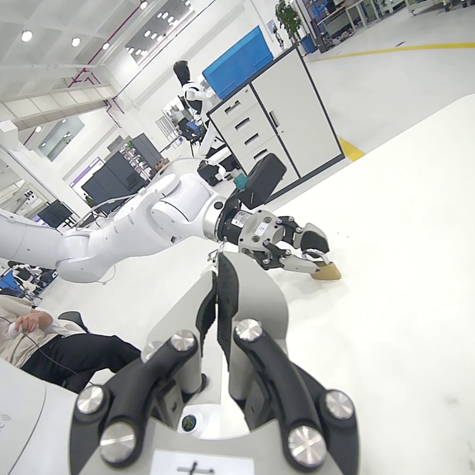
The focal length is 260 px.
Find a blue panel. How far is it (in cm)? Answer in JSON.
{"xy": [238, 57], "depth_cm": 162.6}
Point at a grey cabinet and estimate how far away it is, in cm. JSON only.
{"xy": [286, 122], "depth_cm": 187.5}
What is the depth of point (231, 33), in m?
5.210
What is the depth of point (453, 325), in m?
0.237
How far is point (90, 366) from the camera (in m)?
1.023
